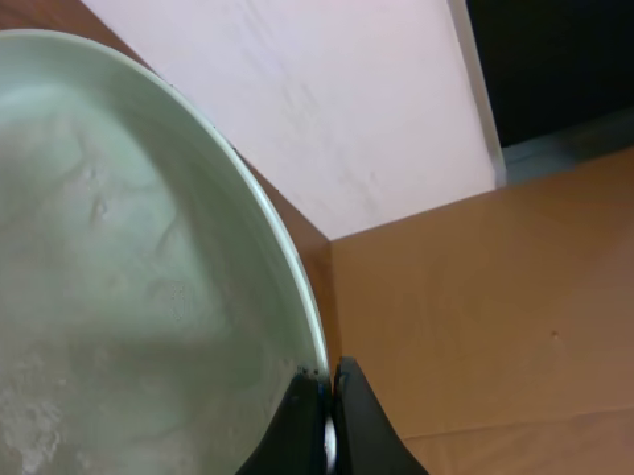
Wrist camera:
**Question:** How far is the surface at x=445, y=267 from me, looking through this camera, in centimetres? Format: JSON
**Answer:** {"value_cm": 82.6}

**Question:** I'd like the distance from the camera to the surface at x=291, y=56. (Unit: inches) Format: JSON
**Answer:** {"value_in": 22.5}

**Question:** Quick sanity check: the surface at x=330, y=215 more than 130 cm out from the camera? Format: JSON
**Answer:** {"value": false}

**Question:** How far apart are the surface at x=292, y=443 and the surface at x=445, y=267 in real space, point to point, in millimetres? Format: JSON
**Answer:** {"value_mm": 806}

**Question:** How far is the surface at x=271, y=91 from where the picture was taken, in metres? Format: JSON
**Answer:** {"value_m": 0.614}

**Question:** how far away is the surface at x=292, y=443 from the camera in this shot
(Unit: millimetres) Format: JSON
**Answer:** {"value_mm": 61}

